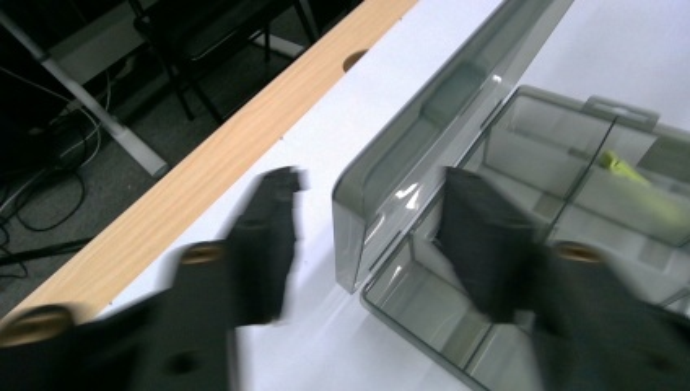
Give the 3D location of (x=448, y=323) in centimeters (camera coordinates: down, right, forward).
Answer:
(7.9, 6.4, 21.9)

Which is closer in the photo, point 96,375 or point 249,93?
point 96,375

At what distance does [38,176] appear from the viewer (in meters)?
1.462

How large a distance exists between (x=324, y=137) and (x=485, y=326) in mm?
206

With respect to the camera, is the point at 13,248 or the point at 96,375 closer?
the point at 96,375

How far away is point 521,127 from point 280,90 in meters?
0.268

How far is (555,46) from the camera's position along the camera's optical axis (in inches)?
13.12

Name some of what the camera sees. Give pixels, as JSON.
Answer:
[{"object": "upright lid", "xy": [423, 155]}]

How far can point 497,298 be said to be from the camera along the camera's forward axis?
0.255ft

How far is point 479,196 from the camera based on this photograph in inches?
3.35

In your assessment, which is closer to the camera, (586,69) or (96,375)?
(96,375)

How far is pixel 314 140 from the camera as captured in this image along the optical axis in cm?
33.2

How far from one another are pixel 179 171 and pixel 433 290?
0.291 m

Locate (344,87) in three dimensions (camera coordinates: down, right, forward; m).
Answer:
(-0.111, -0.001, 0.363)

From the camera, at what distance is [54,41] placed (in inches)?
49.83

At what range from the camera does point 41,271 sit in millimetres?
1199

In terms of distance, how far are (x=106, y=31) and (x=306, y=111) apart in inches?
53.29

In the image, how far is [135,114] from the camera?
157.3 cm
